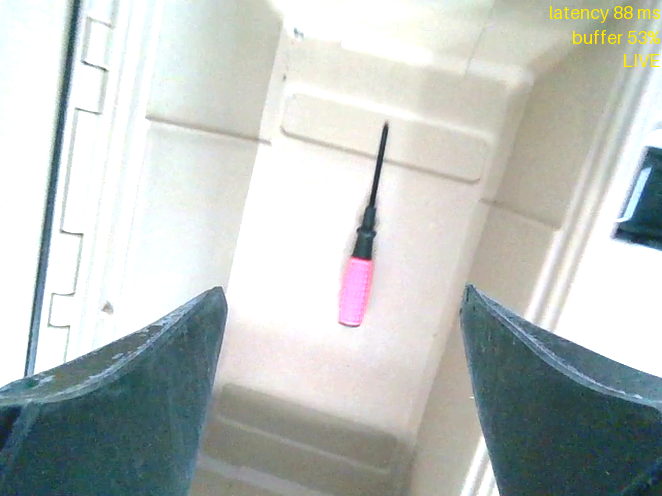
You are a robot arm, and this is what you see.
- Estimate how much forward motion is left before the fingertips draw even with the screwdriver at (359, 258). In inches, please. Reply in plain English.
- Counting only the direction the gripper points, the screwdriver at (359, 258) is ahead of the jaw tips by 5.5 inches.
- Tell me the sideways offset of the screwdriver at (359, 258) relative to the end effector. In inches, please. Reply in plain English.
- Laterally, the screwdriver at (359, 258) lies away from the gripper tips by 0.5 inches right.
